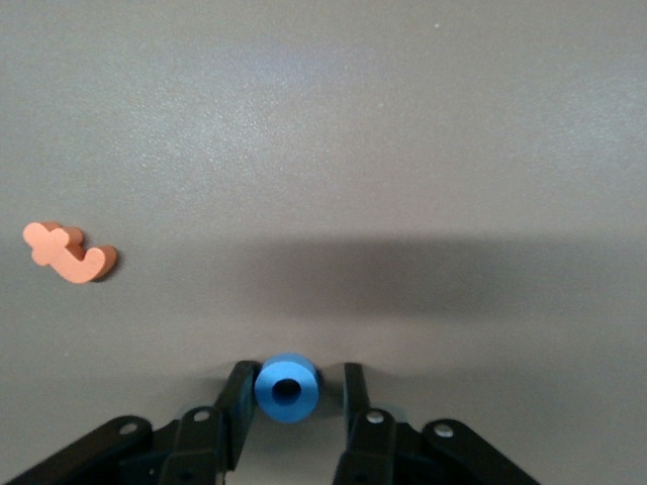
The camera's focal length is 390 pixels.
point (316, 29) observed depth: 6 inches
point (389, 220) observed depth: 6 inches
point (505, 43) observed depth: 6 inches
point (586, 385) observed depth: 6 inches
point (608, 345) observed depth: 6 inches
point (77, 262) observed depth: 6 inches
